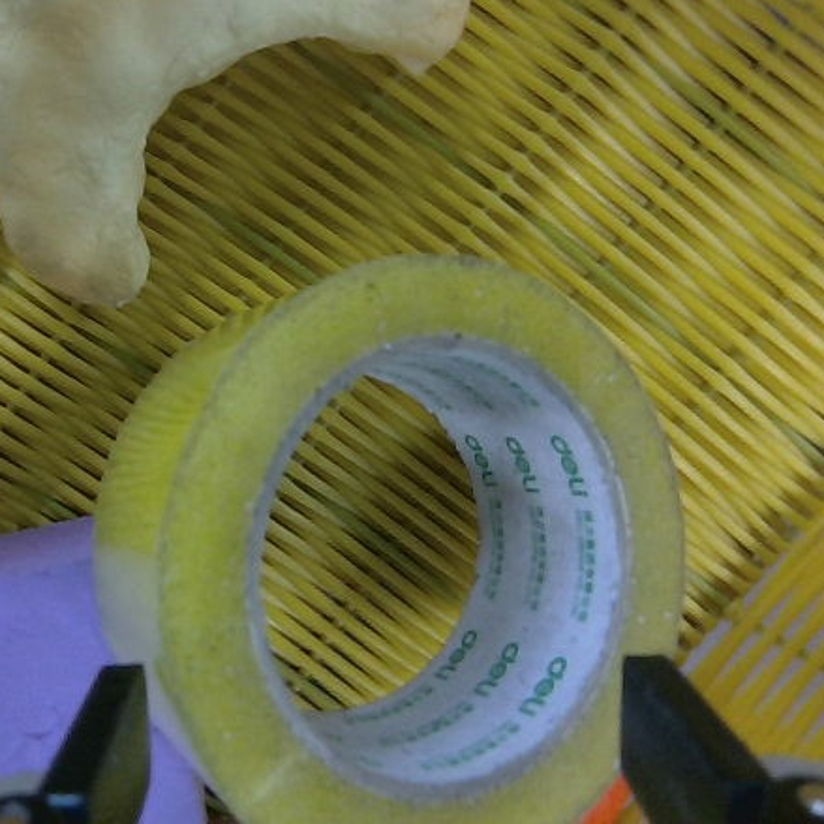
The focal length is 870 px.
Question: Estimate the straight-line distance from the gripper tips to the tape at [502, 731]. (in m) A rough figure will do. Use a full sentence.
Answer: The separation between the fingertips and the tape measures 0.03 m.

